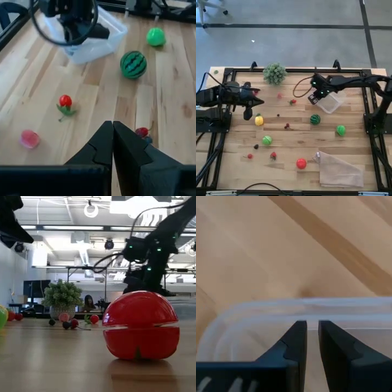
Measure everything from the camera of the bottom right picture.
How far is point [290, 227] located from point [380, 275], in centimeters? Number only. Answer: 7.9
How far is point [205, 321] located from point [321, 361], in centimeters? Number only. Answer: 10.1
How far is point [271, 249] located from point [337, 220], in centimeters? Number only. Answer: 5.6
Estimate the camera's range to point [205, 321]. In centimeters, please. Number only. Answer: 14.7
